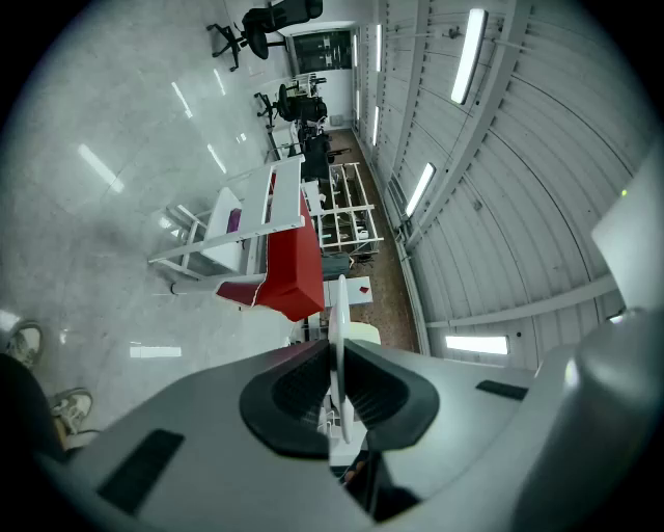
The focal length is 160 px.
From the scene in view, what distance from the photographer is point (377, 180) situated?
3.88 metres

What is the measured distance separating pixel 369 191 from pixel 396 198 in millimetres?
1045

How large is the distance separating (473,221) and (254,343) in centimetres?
252.2

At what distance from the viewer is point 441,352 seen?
2.12 m

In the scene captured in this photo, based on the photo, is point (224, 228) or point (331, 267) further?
point (331, 267)

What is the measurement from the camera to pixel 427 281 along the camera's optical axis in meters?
2.57

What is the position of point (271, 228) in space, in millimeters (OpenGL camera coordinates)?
(-148, 96, -379)

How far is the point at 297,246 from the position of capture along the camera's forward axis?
0.52 m

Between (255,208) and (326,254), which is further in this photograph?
(326,254)

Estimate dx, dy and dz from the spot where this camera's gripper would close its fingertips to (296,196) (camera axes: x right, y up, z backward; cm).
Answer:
(-9.9, 24.2, -29.2)

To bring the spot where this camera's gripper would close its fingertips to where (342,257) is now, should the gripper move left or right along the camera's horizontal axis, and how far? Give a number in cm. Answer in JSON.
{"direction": "right", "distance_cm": 22.6}

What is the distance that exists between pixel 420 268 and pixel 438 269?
60.8cm

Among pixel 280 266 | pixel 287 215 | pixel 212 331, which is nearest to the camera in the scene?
pixel 287 215

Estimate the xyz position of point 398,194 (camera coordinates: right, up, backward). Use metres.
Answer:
(1.406, 1.450, -2.883)

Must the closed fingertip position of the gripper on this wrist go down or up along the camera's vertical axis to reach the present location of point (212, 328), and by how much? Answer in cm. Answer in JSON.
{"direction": "down", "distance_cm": 30.8}

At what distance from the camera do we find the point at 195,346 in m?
0.60

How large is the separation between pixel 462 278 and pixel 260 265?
2.28m

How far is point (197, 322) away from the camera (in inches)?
25.78

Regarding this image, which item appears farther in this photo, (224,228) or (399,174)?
(399,174)

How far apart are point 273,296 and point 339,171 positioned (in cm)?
409.3

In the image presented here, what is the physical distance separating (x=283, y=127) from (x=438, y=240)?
2.84 meters

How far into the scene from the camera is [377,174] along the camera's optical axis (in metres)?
3.96

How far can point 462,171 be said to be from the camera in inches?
51.72

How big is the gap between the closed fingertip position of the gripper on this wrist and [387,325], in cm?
293.7

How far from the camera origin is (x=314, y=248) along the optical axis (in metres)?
0.93

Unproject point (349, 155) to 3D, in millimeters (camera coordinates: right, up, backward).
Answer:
(607, 3477, -4314)

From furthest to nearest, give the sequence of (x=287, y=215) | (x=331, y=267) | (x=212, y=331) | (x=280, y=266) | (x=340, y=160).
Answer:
(x=340, y=160) > (x=331, y=267) > (x=212, y=331) > (x=280, y=266) > (x=287, y=215)
